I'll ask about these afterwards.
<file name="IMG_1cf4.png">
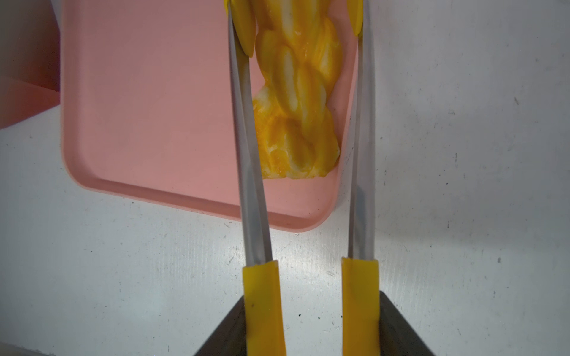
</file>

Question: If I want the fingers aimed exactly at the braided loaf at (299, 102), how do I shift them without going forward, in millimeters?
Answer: left by 3 mm; up by 74 mm

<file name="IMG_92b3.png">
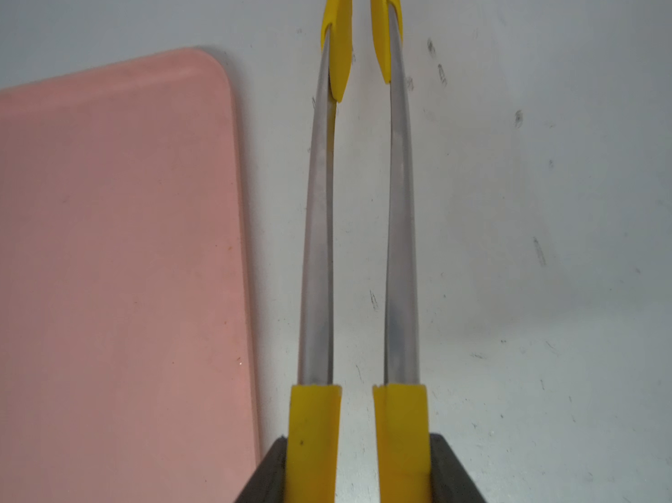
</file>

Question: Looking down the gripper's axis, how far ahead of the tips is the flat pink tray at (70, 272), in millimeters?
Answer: 120 mm

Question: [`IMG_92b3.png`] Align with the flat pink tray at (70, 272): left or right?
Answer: left

